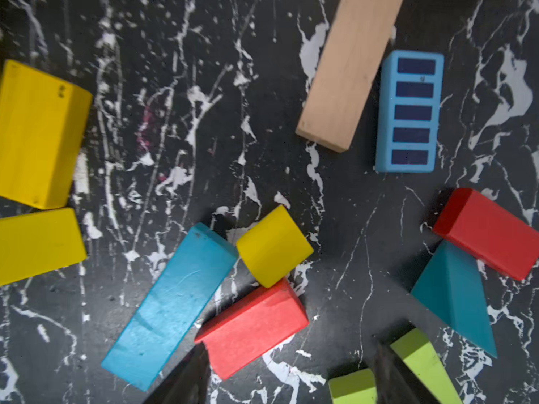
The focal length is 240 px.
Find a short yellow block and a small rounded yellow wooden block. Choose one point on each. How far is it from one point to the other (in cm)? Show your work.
Short yellow block: pixel (41, 115), depth ~ 11.5 cm
Small rounded yellow wooden block: pixel (272, 246), depth ~ 12.1 cm
Offset in the image plane ~ 12.4 cm
Depth offset = 12.1 - 11.5 = 0.6 cm
Straight-line distance = sqrt(offset in the image plane**2 + depth offset**2) = sqrt(12.4**2 + 0.6**2) = 12.4 cm
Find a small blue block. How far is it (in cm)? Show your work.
Position in the image: (200, 264)
Edges: (124, 379), (219, 236)
Size in pixels = sqrt((219 - 124)**2 + (379 - 236)**2) = 172 px
True size ~ 9.1 cm
Depth = focal length * true size / size in pixels = 240 * 9.1 / 172 = 12.7 cm
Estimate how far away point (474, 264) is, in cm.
15.6
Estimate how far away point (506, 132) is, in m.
0.15
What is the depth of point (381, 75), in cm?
13.7
